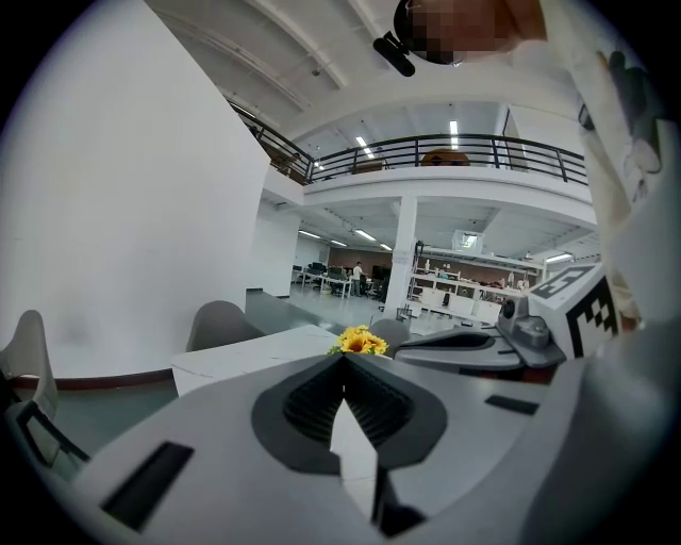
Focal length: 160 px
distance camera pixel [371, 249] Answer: The camera is 532.9 cm from pixel [371, 249].
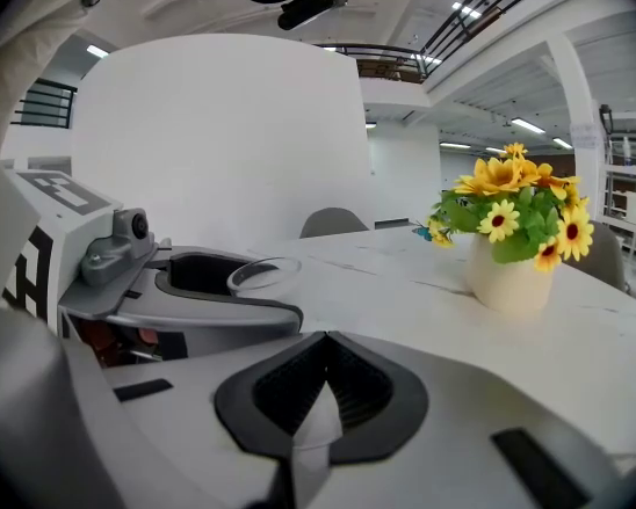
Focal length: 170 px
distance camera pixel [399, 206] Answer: The camera is 391.0 cm from pixel [399, 206].
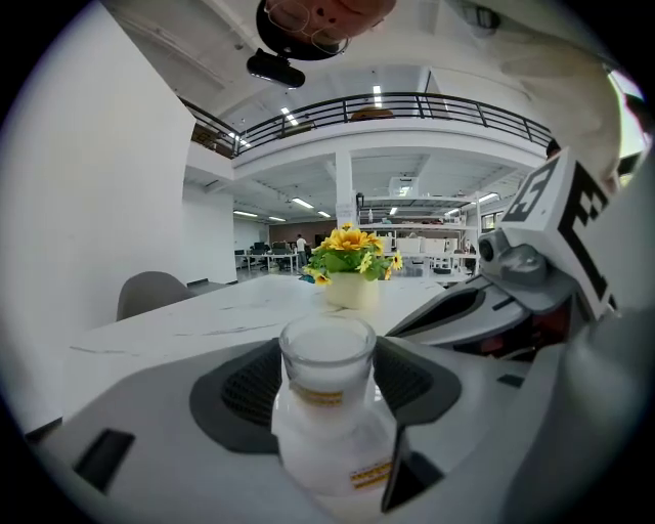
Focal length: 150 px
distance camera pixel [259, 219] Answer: The camera is 516.6 cm from pixel [259, 219].
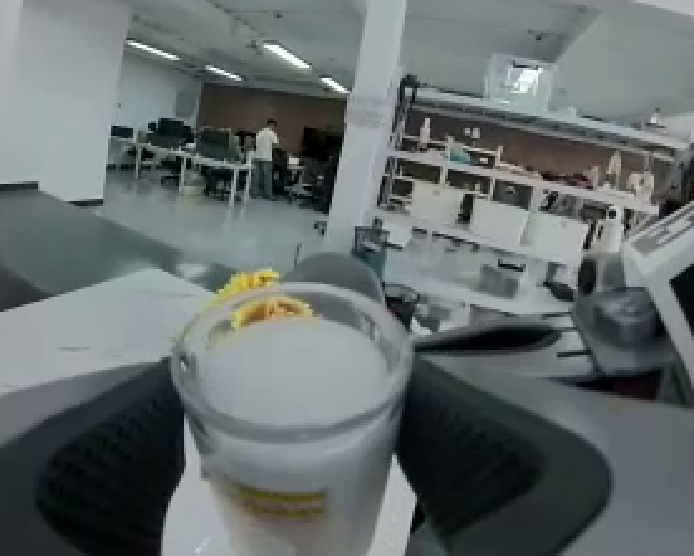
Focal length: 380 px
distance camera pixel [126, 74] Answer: The camera is 433.5 cm from pixel [126, 74].
